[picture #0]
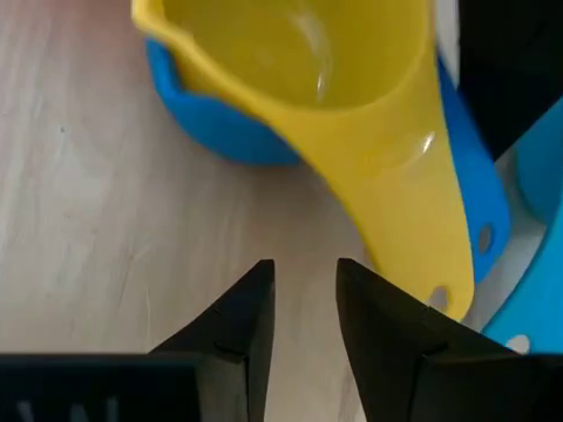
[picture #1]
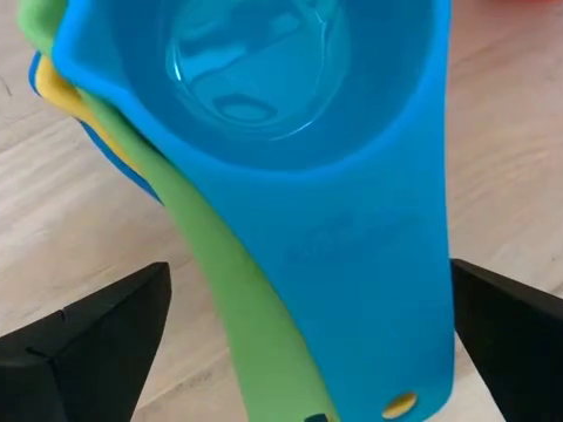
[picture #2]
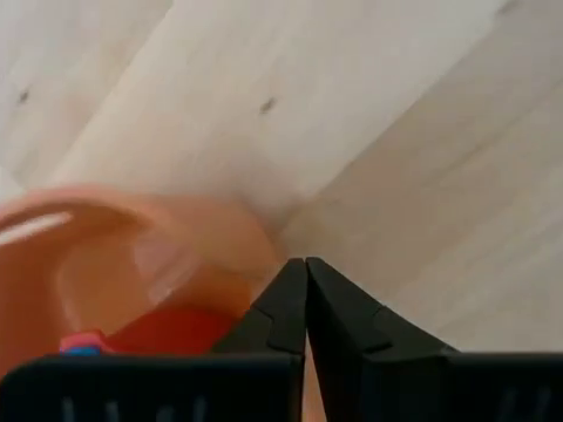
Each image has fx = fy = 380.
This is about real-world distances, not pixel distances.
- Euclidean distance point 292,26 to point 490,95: 7.3 centimeters
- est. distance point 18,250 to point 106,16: 10.4 centimeters
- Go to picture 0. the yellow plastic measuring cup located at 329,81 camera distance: 12.0 centimeters
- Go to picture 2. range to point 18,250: 15.5 centimeters
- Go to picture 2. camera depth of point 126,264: 15.5 centimeters
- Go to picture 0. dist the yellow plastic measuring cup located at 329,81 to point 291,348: 8.9 centimeters
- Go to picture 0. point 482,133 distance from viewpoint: 11.1 centimeters
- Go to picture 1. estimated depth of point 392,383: 8.6 centimeters
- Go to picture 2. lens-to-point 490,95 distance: 12.8 centimeters
